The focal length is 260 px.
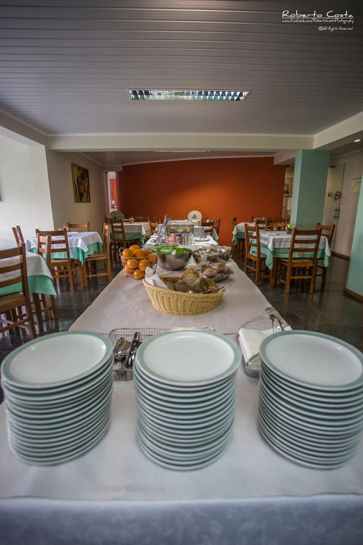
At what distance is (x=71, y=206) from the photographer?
609 cm

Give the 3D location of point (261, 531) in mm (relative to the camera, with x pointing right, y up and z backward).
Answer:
(133, -433, -436)

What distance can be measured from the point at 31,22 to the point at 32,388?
2.69 meters

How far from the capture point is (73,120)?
420 cm

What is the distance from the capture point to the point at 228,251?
1.71 m

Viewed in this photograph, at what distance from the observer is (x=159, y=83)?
2.97 meters

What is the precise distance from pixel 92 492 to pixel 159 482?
4.3 inches

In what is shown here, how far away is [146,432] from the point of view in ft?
1.58

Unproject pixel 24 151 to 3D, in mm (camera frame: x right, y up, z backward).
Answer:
(-3049, 2345, -5055)

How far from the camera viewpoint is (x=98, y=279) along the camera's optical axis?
430 cm

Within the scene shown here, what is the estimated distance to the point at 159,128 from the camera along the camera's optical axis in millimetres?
4691

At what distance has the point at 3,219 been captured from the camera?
529 centimetres

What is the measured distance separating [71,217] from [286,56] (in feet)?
16.9

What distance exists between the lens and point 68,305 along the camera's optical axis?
10.5ft

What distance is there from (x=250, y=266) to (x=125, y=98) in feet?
10.2

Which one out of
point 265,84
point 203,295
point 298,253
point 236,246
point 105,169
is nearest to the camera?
point 203,295

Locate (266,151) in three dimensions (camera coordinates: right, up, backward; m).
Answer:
(1.90, 2.69, -5.80)

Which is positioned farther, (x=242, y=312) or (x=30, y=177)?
(x=30, y=177)

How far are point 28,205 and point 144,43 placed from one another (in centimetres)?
418

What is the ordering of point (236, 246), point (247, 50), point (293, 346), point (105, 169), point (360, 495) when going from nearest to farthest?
point (360, 495)
point (293, 346)
point (247, 50)
point (236, 246)
point (105, 169)

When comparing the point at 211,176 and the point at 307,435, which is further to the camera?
the point at 211,176

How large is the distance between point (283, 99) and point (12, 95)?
11.2 feet

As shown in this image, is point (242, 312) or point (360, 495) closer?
point (360, 495)
